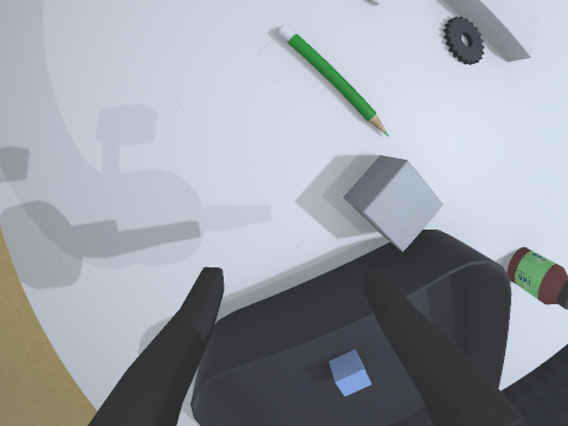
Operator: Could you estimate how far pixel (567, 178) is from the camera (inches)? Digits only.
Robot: 9.9
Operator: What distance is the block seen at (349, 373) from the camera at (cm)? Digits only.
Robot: 24.3
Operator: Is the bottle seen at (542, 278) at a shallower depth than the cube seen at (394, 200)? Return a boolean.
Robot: false
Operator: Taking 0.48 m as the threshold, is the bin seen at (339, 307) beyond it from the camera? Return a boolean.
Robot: false
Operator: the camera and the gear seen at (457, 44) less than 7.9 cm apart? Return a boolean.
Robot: false
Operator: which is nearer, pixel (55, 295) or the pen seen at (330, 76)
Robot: pen seen at (330, 76)
